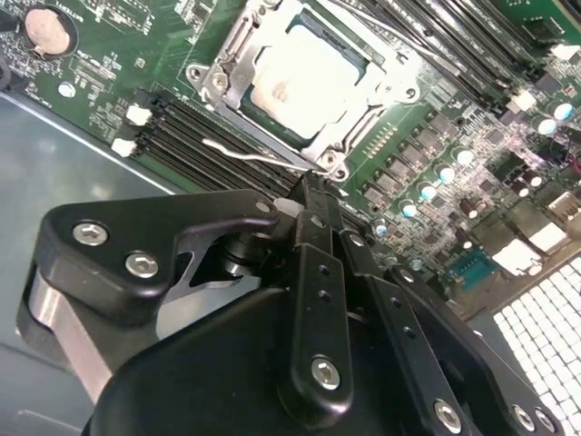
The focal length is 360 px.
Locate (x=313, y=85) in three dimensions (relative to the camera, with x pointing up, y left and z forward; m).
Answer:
(0.063, -0.012, 0.174)

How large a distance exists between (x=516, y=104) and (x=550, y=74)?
17 millimetres

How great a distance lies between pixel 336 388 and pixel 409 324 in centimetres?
3.3

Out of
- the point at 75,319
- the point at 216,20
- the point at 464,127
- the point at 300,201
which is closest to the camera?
the point at 75,319

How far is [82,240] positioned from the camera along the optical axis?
68 mm

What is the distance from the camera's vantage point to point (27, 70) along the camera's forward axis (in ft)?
0.602

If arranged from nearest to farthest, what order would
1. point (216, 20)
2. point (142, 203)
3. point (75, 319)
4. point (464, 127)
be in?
point (75, 319) → point (142, 203) → point (216, 20) → point (464, 127)

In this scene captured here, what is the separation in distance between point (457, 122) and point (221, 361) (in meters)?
0.178

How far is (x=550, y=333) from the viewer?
17.7 centimetres

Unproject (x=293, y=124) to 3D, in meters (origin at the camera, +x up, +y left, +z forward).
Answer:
(0.047, -0.003, 0.185)

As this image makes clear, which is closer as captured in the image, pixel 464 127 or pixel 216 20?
pixel 216 20

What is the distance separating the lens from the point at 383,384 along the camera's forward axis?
0.074 meters

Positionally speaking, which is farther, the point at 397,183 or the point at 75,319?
the point at 397,183

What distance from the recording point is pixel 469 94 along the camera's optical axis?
0.179 m

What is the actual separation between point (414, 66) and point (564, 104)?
0.076 m

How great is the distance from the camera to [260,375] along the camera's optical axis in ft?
0.210

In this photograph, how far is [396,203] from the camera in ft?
0.707

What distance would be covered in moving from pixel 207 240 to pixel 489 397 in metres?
0.077

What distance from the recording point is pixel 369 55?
0.565 ft

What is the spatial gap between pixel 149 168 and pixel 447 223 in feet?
0.597

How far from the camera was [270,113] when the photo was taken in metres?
0.182

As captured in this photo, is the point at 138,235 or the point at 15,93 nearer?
the point at 138,235

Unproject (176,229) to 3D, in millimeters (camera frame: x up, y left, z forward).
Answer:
(-3, 26, 83)
